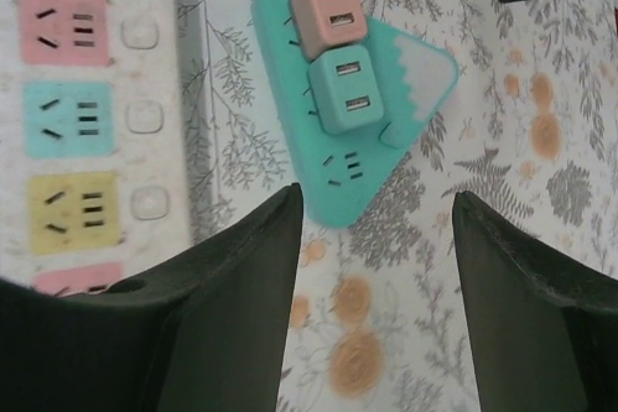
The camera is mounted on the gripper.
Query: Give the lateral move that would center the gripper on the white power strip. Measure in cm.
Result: left by 14.0
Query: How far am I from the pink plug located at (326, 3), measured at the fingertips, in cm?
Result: 12.8
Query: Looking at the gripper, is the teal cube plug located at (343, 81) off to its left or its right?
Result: left
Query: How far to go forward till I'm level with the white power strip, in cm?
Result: 10.5
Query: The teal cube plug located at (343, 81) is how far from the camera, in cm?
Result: 24.2
